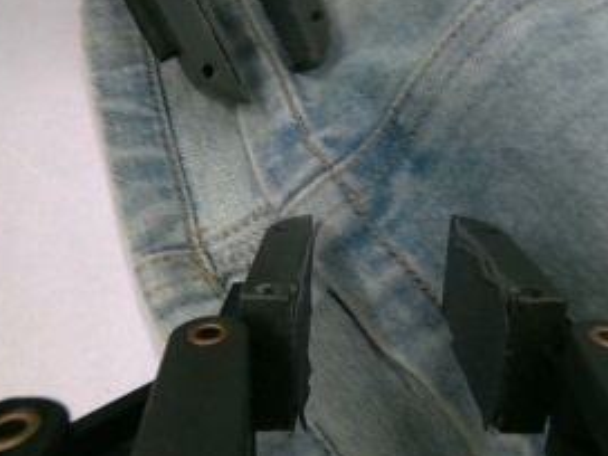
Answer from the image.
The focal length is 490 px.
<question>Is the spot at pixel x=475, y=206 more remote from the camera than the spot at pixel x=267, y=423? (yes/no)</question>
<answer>yes</answer>
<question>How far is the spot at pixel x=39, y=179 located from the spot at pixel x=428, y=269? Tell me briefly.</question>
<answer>Close to 0.107m.</answer>
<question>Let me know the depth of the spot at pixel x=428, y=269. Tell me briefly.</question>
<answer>Maybe 0.089m.</answer>
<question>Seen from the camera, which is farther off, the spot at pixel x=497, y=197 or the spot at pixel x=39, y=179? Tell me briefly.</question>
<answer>The farther one is the spot at pixel x=39, y=179.</answer>
